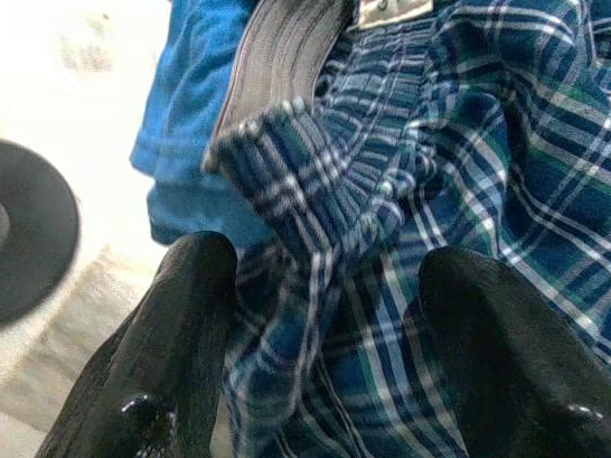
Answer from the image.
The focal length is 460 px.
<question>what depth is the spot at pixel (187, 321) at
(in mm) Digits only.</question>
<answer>68</answer>
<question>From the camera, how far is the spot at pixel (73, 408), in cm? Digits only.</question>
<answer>6.0</answer>
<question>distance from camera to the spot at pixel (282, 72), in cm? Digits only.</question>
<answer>14.0</answer>
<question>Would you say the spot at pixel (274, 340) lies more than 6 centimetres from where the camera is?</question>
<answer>yes</answer>
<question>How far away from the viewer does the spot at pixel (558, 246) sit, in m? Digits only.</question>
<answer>0.098</answer>
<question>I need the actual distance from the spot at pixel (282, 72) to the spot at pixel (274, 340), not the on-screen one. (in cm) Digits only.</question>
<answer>8.6</answer>
